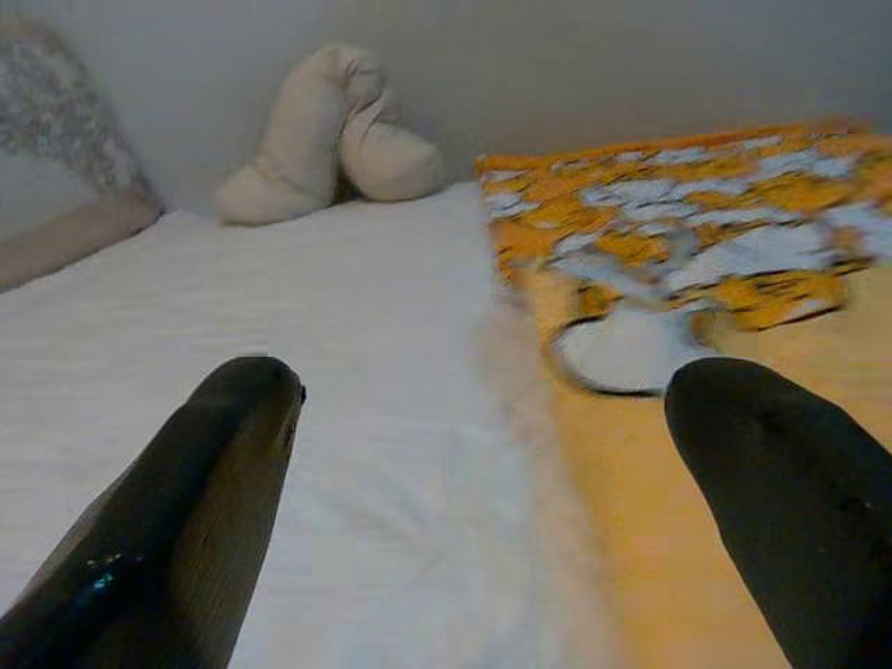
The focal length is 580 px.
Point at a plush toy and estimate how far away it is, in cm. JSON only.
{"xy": [332, 117], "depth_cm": 110.4}
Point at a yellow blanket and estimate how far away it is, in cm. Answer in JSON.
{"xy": [754, 229], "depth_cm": 66.7}
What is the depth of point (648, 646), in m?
0.22
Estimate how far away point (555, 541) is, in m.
0.30
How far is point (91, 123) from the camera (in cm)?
122.7
